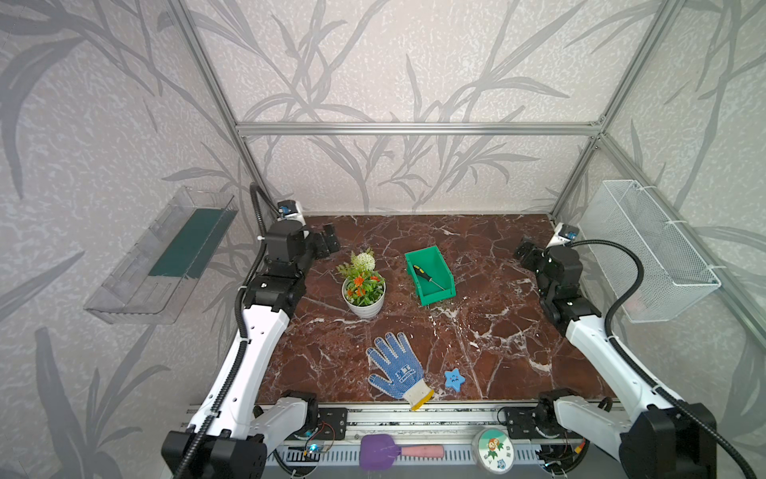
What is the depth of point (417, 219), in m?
1.227
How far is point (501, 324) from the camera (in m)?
0.936
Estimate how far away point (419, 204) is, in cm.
124.9
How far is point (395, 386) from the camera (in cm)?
80.6
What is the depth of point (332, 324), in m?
0.932
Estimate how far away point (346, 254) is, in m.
1.111
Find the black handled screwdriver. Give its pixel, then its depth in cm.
(420, 271), 102.9 cm
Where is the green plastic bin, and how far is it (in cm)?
(429, 272), 105.3 cm
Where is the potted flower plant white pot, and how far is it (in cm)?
(363, 289), 82.4 cm
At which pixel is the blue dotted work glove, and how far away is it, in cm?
(406, 381), 81.9 cm
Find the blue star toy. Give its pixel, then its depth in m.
(454, 379), 0.811 m
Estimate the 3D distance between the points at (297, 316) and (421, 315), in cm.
39.6
